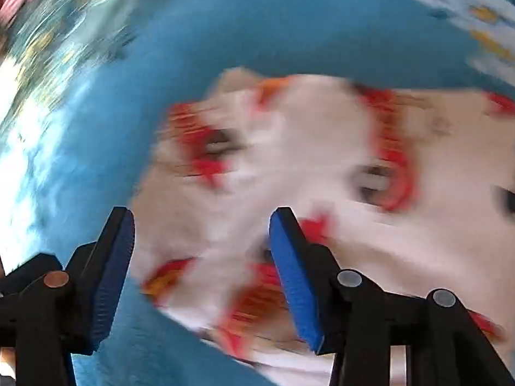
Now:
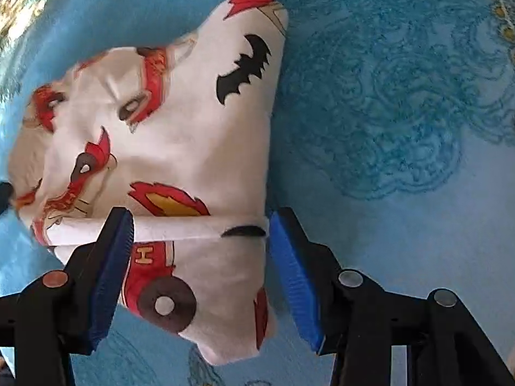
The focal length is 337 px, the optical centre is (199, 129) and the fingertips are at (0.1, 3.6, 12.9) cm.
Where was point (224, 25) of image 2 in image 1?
[488, 123]
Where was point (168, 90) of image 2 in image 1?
[424, 176]
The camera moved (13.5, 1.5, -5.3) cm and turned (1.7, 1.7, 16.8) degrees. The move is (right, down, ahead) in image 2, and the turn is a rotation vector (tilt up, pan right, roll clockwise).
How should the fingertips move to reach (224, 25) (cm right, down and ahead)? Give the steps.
In image 1: (488, 123)
Lens distortion: too large to triangulate
Depth ≈ 18.4 cm
Right of the camera ≈ 1.4 cm
Down from the camera ≈ -5.9 cm
Offset = (right, down, depth) - fingertips = (1.4, -5.9, 18.4) - (0.1, 3.6, 12.9) = (1.3, -9.5, 5.5) cm
Between the fingers? no
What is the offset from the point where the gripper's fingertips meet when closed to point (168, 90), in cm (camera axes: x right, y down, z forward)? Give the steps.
In image 1: (424, 176)
Lens distortion: too large to triangulate
Depth ≈ 19.8 cm
Right of the camera = (x - centre x) * depth / focal length = (168 - 199) * 19.8 / 337 = -1.8 cm
Down from the camera = (y - centre y) * depth / focal length = (90 - 129) * 19.8 / 337 = -2.3 cm
Offset = (right, down, depth) - fingertips = (-1.8, -2.3, 19.8) - (0.1, 3.6, 12.9) = (-1.9, -5.9, 6.9) cm
Between the fingers? no
